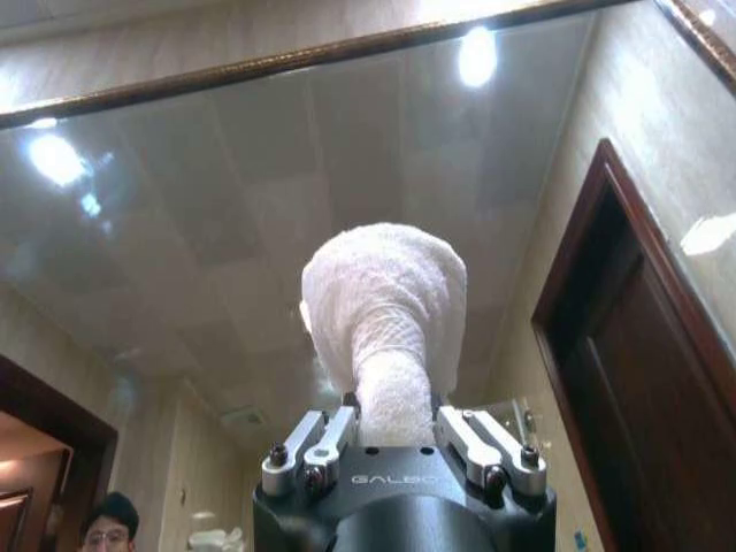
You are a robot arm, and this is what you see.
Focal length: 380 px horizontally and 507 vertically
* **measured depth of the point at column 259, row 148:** 1.24 m.
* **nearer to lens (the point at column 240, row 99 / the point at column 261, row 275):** The point at column 240, row 99.
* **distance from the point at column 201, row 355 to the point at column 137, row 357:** 0.29 m.
